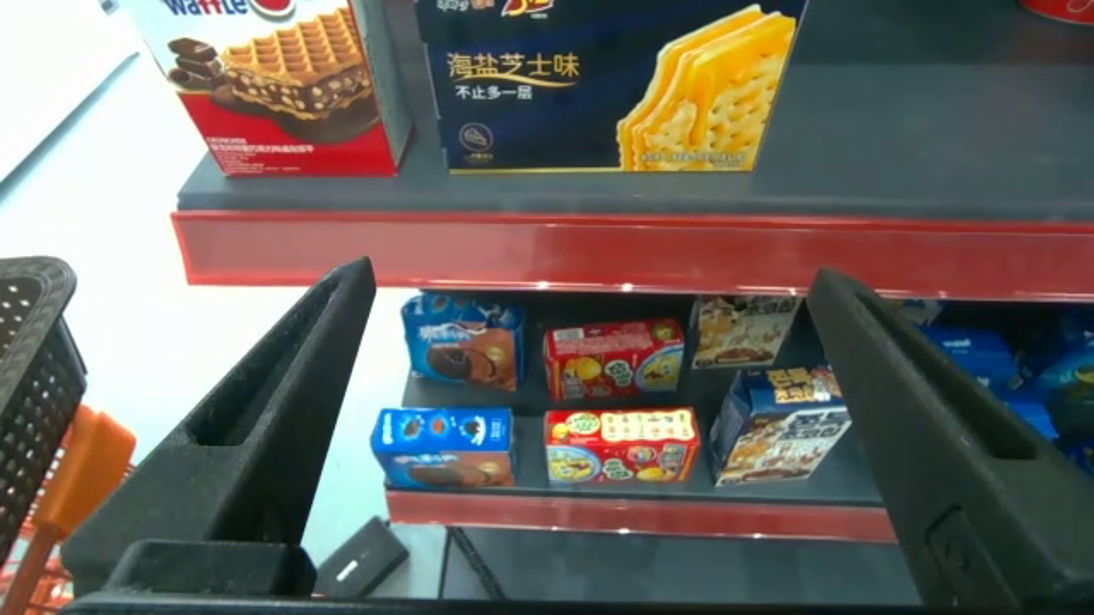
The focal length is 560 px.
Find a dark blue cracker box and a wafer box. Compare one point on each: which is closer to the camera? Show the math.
Dark blue cracker box: pixel (441, 450), depth ~ 49.9 cm
Wafer box: pixel (605, 84), depth ~ 24.0 cm
Comparison: 24.0 < 49.9
Answer: wafer box
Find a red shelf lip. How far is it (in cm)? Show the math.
Pixel: (689, 253)
Opposite edges: (632, 289), (634, 215)
Apparent size = sqrt((634 - 632)**2 + (289 - 215)**2) = 74 px
Real size ~ 3.7 cm
Depth = focal length * real size / apparent size = 560 * 3.7 / 74 = 28.0 cm
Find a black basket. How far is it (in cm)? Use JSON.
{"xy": [43, 383], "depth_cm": 30.7}
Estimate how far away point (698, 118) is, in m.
0.25
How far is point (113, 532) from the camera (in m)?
0.07
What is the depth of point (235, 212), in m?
0.27
